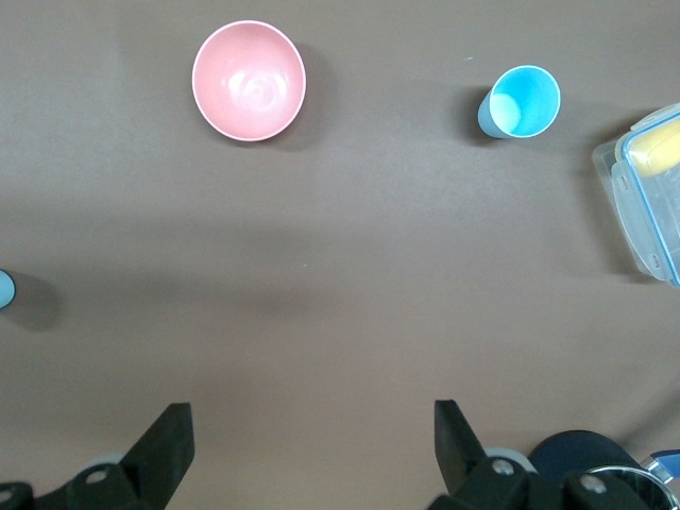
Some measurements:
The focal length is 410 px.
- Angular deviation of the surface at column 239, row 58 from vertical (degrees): 55 deg
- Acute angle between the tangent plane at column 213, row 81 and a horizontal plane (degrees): 44 deg
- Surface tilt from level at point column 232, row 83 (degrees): 24 deg
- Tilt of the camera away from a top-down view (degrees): 9 deg
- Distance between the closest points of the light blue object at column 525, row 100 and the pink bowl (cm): 20.9 centimetres
